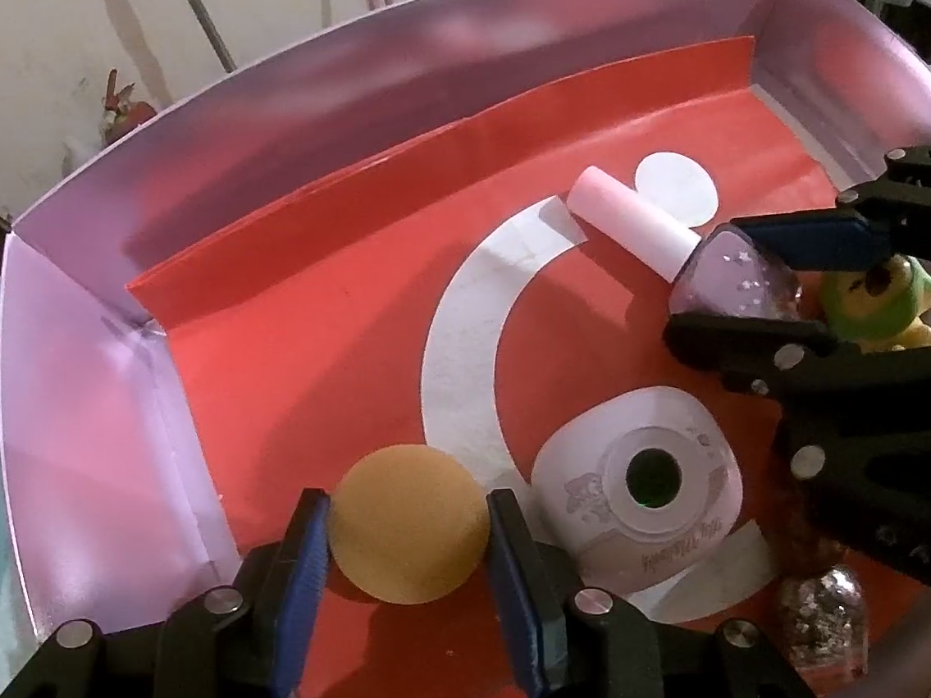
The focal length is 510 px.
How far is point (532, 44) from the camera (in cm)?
12.9
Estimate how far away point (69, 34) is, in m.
0.674
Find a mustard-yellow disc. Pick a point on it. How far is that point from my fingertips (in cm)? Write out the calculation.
Where the fingertips would meet: pixel (403, 508), depth ≈ 13.1 cm
Mustard-yellow disc: pixel (410, 524), depth ≈ 10.6 cm
Ahead = object depth − fingertip depth = 10.6 − 13.1 = -2.5 cm
Right of the fingertips ≈ 0.2 cm
Down from the fingertips ≈ -0.3 cm
Total distance = √(ahead² + right² + down²) = √((-2.5)² + 0.2² + (-0.3)²) = 2.5 cm
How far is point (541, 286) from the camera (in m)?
0.147
